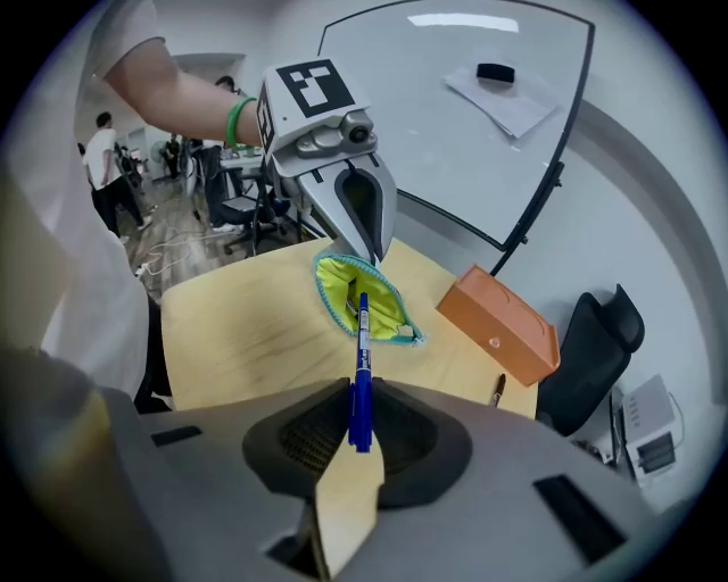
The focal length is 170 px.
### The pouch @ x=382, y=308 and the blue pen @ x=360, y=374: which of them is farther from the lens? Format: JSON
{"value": "pouch"}

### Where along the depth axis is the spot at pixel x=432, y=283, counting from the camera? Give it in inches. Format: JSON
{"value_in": 15.5}

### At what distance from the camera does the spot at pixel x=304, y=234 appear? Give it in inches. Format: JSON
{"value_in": 56.4}

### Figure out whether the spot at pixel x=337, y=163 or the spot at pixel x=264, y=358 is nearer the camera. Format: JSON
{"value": "spot at pixel x=337, y=163"}

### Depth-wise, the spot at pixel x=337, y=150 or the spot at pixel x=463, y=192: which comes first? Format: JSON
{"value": "spot at pixel x=337, y=150"}

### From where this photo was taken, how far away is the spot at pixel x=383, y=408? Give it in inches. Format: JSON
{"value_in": 3.5}

